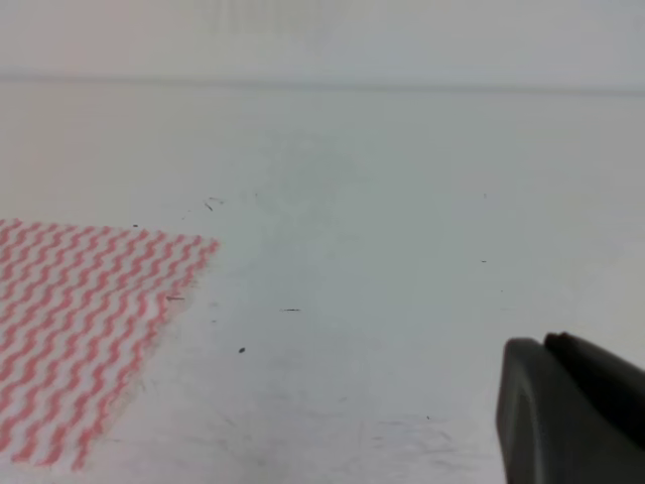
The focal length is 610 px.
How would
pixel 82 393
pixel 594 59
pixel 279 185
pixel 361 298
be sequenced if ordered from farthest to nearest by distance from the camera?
pixel 594 59
pixel 279 185
pixel 361 298
pixel 82 393

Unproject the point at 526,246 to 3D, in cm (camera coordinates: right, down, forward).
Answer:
(14.8, -0.9, 42.5)

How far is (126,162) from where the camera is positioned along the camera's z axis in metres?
0.548

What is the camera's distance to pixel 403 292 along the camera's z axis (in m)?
0.385

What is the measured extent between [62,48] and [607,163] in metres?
0.561

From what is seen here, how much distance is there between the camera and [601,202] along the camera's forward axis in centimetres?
47.1

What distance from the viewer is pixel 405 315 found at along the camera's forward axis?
36.8cm

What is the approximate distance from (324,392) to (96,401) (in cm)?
11.7

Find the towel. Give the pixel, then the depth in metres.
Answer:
(87, 324), 0.367 metres

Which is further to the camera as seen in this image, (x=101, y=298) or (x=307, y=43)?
(x=307, y=43)

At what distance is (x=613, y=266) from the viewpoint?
1.321ft

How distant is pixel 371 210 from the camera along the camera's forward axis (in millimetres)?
471

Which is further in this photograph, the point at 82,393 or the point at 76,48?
the point at 76,48

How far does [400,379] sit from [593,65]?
1.494 ft

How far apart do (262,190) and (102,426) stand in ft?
0.820

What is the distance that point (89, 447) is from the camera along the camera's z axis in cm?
29.3

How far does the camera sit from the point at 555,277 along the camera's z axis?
0.394 metres

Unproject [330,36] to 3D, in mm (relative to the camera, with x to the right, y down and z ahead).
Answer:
(19, -226, 626)
